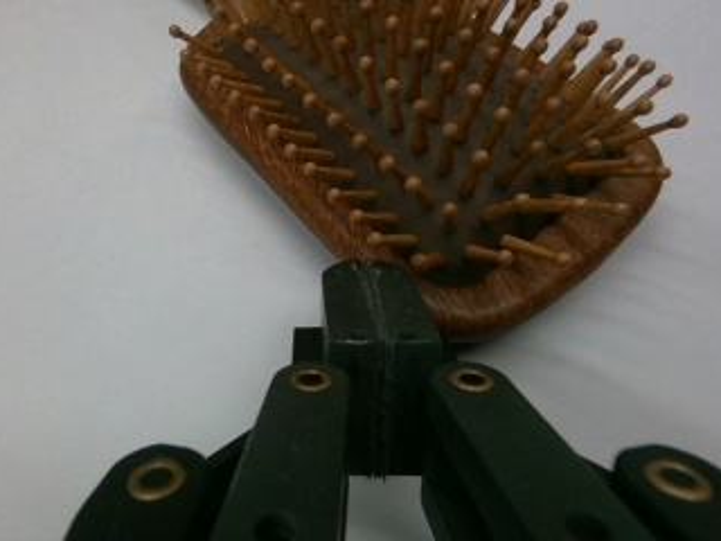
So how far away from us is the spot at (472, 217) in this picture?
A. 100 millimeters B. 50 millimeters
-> A
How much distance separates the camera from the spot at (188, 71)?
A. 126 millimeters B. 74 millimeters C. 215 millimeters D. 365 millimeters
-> A
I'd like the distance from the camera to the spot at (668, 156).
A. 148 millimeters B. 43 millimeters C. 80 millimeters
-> A
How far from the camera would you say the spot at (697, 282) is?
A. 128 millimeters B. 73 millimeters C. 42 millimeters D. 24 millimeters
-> A
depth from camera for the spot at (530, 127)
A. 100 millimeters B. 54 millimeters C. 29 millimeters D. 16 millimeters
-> A
